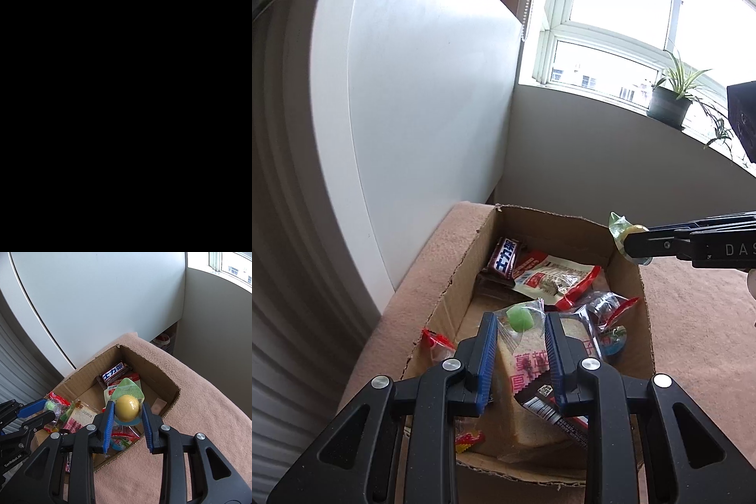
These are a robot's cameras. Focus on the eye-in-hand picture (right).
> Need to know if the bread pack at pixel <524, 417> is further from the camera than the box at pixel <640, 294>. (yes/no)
no
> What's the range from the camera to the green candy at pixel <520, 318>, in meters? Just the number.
0.154
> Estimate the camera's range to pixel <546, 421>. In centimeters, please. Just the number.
12.7
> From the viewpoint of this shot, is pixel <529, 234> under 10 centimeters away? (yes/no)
no
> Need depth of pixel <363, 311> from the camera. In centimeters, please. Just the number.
22.7
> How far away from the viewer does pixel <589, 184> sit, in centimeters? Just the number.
72.7
